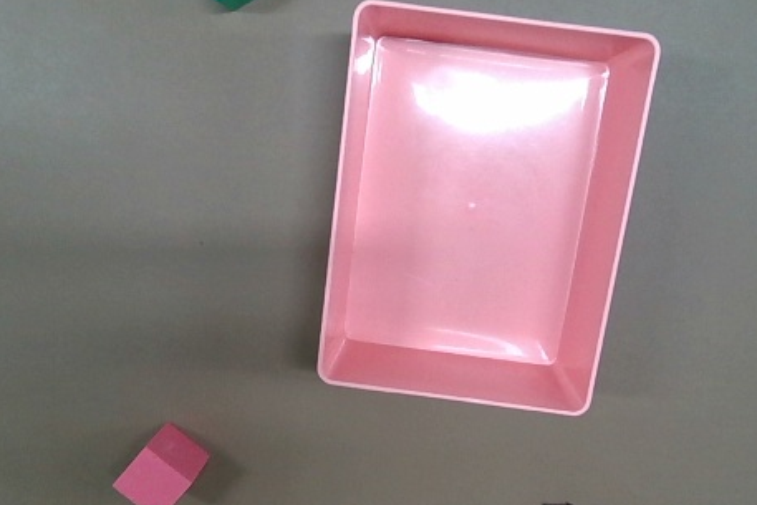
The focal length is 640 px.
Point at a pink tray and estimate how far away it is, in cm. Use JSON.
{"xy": [496, 128], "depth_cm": 60.6}
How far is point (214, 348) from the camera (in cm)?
67.0
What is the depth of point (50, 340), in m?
0.68
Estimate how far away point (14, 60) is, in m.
0.61
